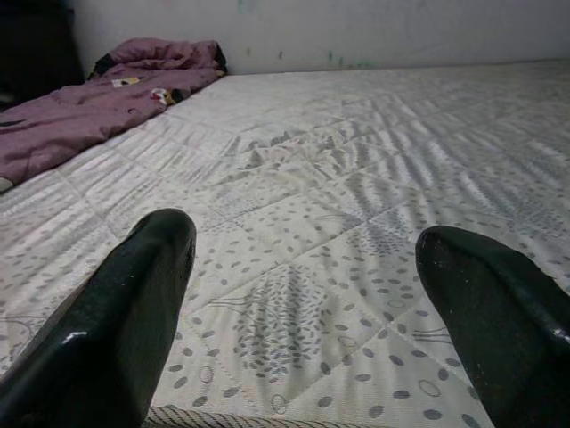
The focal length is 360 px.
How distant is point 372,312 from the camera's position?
25.5 centimetres

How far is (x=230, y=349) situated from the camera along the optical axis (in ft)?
0.78

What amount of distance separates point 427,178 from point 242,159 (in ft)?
0.89

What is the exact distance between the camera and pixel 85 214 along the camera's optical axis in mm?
433

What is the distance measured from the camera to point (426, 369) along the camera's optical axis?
8.37 inches

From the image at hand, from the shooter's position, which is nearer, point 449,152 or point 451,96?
point 449,152

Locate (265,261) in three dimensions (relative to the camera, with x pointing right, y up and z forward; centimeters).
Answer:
(-1.9, -4.2, 31.9)

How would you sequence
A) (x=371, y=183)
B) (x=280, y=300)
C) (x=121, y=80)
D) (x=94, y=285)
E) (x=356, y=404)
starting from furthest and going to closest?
(x=121, y=80)
(x=371, y=183)
(x=280, y=300)
(x=356, y=404)
(x=94, y=285)

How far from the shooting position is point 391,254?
1.035 ft

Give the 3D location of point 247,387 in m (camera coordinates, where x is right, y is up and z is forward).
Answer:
(-0.023, -0.101, 0.210)

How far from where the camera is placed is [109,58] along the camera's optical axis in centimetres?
133.7

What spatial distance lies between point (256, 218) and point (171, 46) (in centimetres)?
116.5

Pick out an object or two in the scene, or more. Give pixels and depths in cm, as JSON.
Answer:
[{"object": "purple blanket", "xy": [99, 106], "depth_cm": 88.0}]

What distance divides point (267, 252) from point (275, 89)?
0.83m

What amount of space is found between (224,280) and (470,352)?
0.24m

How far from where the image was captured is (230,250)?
0.34 metres

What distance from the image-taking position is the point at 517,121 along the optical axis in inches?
25.76

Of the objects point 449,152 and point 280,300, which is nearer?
point 280,300
